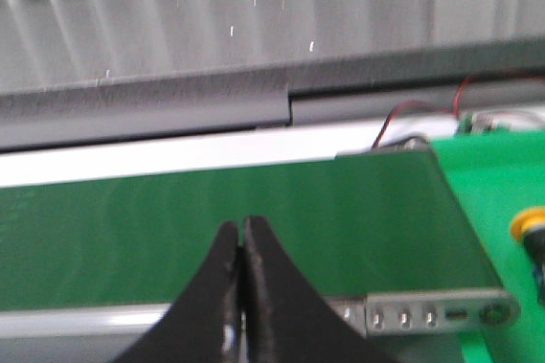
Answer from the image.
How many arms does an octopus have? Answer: Eight arms
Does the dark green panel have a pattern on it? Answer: No, it looks plain and evenly coloured.
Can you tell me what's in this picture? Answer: It is a blurry close-up of a dark green panel with metal rails around it, red and dark wires behind it, a bright green surface on the right, and a dark pointed gripper at the bottom.
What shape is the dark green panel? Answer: The dark green panel is a flat, roughly rectangular shape.
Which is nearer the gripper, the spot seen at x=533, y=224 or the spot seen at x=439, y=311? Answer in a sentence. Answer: That would be the spot seen at x=439, y=311.
